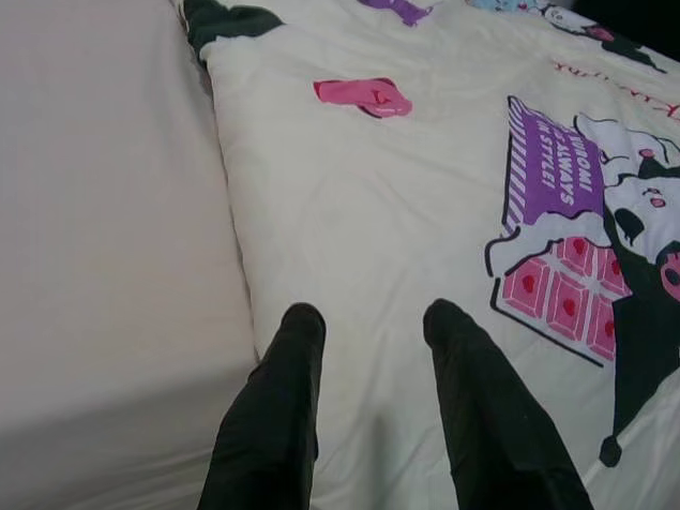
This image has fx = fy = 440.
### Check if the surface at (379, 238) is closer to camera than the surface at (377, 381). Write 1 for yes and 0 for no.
0

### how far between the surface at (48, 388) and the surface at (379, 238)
approximately 18.5 centimeters

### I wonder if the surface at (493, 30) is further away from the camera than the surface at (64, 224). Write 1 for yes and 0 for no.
1

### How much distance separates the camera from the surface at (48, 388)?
approximately 22.1 centimeters

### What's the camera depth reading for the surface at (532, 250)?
approximately 24.4 centimeters

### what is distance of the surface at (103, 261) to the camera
approximately 27.9 centimeters

